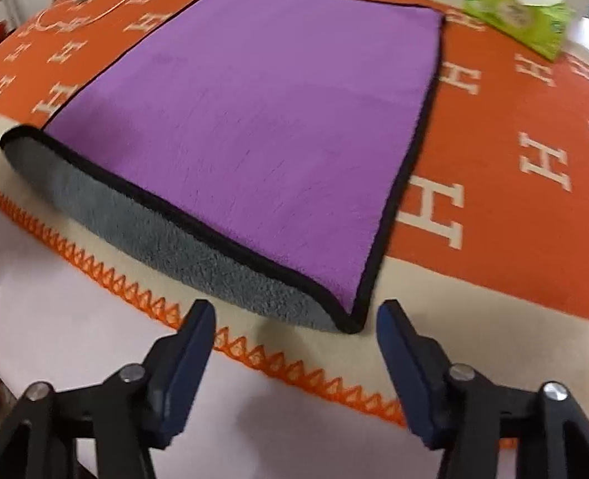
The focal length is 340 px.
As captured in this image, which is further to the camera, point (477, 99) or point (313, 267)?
point (477, 99)

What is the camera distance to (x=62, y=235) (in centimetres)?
18.3

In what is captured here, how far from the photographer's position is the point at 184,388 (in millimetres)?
82

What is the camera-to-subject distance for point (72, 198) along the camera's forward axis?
0.176 meters

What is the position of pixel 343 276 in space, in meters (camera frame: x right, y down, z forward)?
(0.024, 0.018, 0.163)

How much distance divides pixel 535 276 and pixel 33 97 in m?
0.472

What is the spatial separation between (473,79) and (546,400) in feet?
0.900

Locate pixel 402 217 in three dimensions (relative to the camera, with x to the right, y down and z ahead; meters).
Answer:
(0.059, -0.012, 0.181)

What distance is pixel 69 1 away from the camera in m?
0.431

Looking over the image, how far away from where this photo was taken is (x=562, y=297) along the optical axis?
0.152m

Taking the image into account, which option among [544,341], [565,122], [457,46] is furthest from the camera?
[457,46]

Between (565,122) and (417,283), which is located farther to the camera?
(565,122)

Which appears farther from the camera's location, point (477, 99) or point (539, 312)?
point (477, 99)

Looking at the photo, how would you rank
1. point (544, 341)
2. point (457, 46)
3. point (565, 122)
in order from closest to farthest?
point (544, 341)
point (565, 122)
point (457, 46)

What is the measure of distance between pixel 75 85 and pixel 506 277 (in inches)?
15.53

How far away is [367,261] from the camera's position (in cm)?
16.6

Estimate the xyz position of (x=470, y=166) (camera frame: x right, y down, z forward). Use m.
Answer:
(0.115, -0.046, 0.197)

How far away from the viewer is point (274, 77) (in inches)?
9.37

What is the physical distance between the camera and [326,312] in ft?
0.435

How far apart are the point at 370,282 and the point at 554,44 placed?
358 millimetres

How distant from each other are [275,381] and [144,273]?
8.9 centimetres

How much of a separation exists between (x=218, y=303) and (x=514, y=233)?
173mm

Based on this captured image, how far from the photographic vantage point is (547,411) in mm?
56
